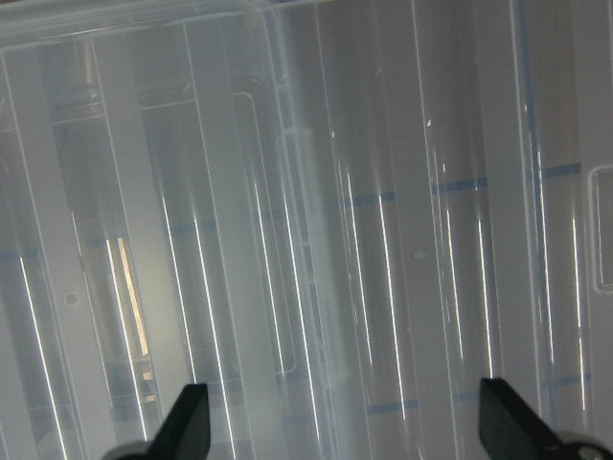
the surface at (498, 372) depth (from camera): 0.327 m
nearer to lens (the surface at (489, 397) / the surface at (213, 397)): The surface at (489, 397)
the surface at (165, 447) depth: 0.110 m
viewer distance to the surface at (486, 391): 0.139 m
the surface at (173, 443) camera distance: 0.111 m
